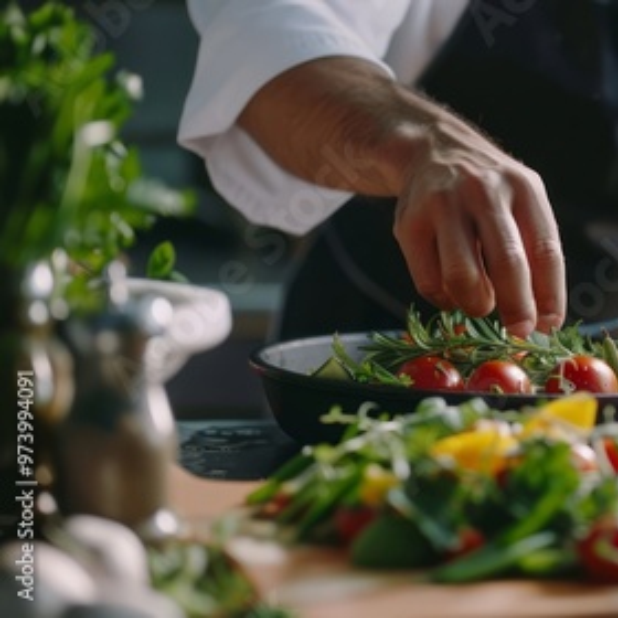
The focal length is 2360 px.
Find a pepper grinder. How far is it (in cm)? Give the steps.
Position in the image: (118, 420)
Endpoints: (118, 283), (120, 521)
Size in the image = √((120 - 118)² + (521 - 283)²) = 238 px
Physical size ≈ 11.0 cm
Distance = focal length × physical size / size in the image = 2360 × 11.0 / 238 = 109.1 cm
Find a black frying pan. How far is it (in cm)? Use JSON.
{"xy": [396, 400], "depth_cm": 134.2}
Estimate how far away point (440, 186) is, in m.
1.461
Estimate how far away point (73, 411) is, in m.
1.085
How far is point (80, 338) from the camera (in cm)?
108.6
